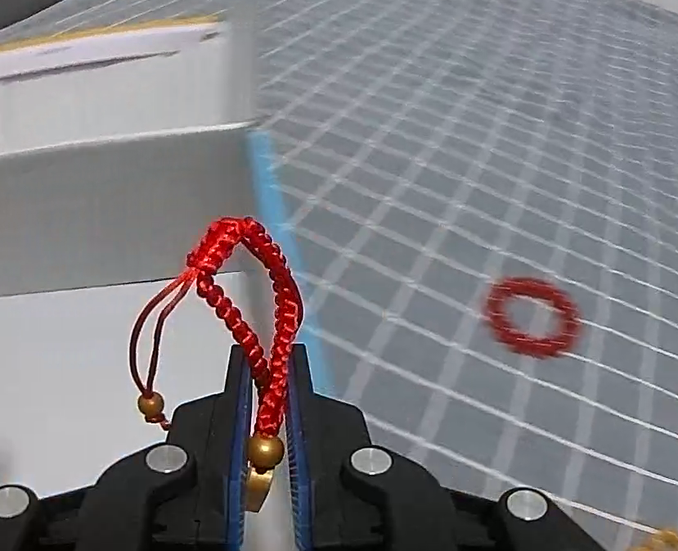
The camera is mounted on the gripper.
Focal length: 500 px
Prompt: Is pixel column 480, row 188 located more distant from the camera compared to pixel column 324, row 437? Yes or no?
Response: yes

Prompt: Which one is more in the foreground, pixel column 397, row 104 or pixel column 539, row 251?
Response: pixel column 539, row 251

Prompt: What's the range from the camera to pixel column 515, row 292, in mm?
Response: 369

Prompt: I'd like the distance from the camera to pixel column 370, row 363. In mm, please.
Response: 314

